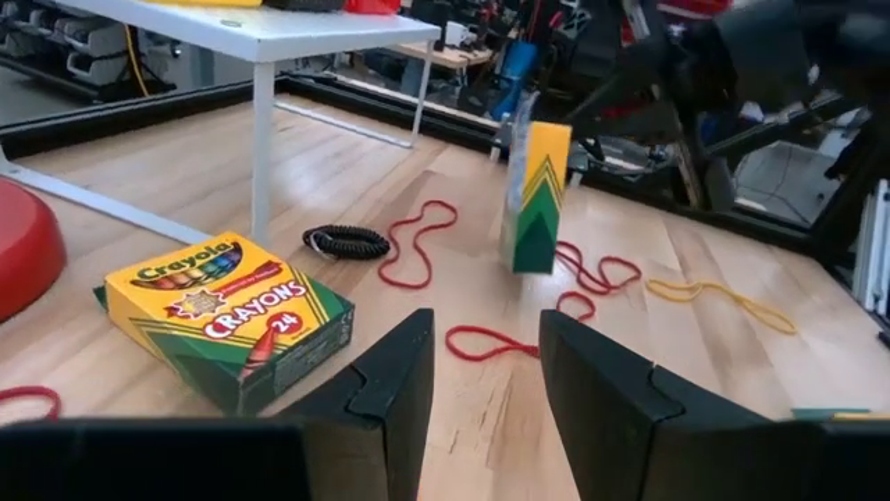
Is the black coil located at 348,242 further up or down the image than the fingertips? In the image, the black coil located at 348,242 appears further up.
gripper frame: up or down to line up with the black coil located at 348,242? Go down.
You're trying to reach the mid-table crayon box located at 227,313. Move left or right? left
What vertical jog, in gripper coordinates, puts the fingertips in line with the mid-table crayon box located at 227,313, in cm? It's 4.2 cm down.
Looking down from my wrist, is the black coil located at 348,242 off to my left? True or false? true
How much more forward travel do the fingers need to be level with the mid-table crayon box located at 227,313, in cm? I'd say 8.9 cm.
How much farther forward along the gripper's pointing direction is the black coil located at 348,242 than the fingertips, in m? About 0.207 m, forward only.
